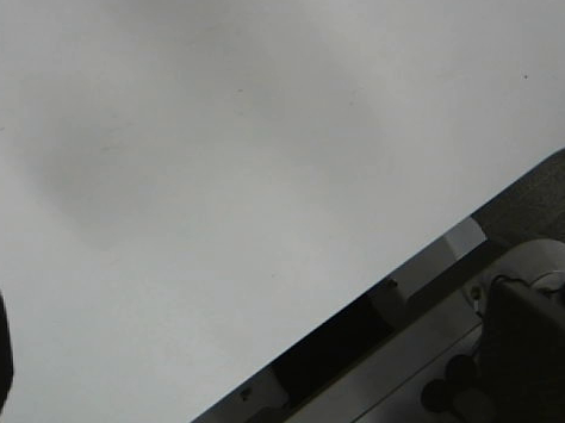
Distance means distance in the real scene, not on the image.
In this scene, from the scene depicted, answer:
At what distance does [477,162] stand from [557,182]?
1.135 metres

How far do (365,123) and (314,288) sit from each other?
0.090 metres

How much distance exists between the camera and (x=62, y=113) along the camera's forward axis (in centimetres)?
26.3

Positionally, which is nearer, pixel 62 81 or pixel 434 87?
pixel 62 81

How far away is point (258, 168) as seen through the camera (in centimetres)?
29.2

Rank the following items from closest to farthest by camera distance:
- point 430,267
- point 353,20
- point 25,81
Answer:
point 25,81, point 353,20, point 430,267

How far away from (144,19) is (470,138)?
18.0cm

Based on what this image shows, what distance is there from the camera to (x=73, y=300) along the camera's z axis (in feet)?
0.919

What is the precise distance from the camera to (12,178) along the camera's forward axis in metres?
0.263

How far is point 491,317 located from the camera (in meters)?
0.122

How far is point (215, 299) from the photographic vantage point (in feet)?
0.983

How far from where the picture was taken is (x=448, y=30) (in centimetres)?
30.6

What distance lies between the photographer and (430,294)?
26.37 inches

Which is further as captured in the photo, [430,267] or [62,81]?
[430,267]

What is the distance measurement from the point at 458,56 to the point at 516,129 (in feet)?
0.173

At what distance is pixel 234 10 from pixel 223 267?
0.413ft

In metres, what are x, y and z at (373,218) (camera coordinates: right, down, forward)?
(0.048, 0.004, 0.314)

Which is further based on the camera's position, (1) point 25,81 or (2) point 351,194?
(2) point 351,194

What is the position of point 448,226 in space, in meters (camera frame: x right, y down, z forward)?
(0.090, 0.008, 0.327)

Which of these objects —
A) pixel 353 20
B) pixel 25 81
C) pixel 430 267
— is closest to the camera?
pixel 25 81

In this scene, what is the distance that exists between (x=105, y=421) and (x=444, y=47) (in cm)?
25.5

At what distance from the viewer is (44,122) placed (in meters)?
0.262

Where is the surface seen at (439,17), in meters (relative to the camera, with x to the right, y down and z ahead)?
(0.080, -0.100, 0.304)
